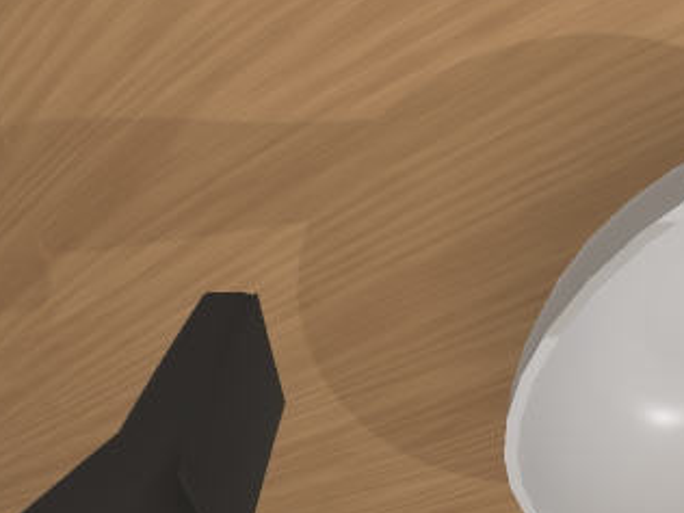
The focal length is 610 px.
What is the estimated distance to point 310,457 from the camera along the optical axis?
224 millimetres

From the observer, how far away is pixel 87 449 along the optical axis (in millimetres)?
244

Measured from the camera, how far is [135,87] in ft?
0.503

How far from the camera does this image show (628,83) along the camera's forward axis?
133 mm

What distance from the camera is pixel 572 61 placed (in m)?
0.133

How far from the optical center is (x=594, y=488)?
167mm

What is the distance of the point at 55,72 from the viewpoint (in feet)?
0.505
